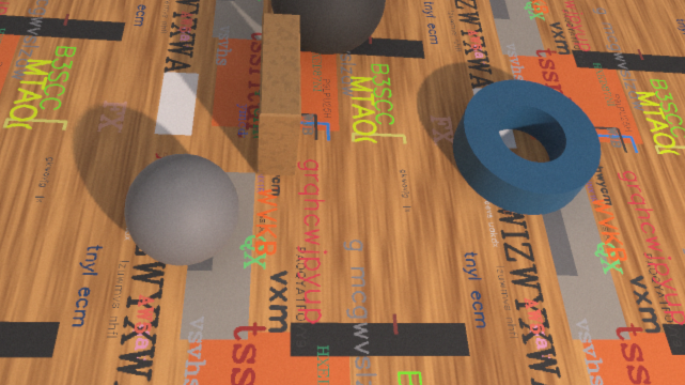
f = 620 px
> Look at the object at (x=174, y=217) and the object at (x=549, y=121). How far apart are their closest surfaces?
Around 106 millimeters.
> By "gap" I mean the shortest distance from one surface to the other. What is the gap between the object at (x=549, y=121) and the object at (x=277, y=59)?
Around 76 millimeters.
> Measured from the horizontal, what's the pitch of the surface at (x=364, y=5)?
Around 63°.
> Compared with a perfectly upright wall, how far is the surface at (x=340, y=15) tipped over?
Around 26°.
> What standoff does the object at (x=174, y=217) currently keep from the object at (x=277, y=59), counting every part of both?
Around 19 millimeters.
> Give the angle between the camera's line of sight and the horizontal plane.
Around 59°.
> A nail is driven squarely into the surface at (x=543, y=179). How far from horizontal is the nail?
Around 90°.
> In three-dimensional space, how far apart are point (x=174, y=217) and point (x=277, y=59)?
Around 79 millimeters.
